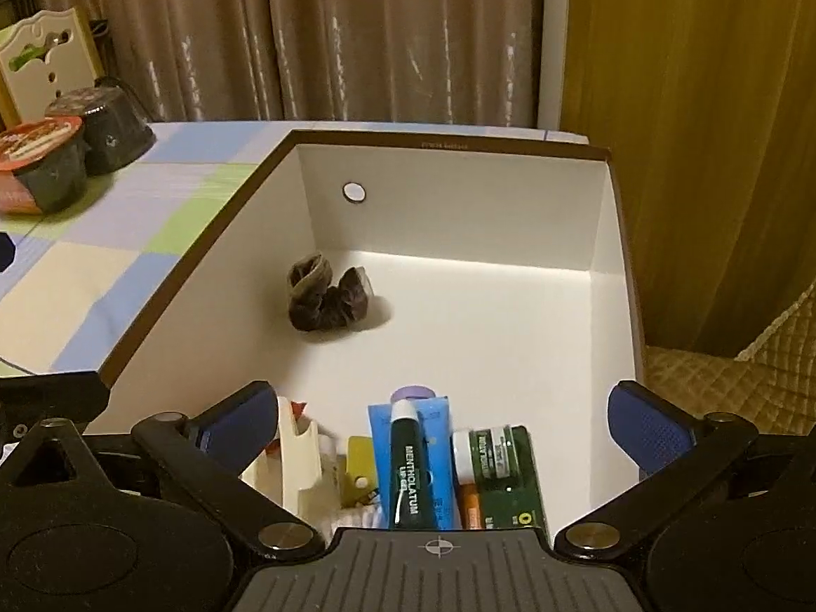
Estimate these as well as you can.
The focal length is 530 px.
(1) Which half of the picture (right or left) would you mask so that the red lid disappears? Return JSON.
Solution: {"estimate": "left"}
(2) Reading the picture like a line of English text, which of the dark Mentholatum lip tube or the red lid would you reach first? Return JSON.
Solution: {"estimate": "the red lid"}
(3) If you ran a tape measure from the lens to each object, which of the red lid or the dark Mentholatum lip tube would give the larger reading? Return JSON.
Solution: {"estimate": "the red lid"}
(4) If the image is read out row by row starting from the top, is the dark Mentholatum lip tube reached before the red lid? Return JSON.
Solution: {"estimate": "no"}
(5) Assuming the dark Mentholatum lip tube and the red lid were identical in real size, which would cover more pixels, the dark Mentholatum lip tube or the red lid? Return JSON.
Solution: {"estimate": "the dark Mentholatum lip tube"}
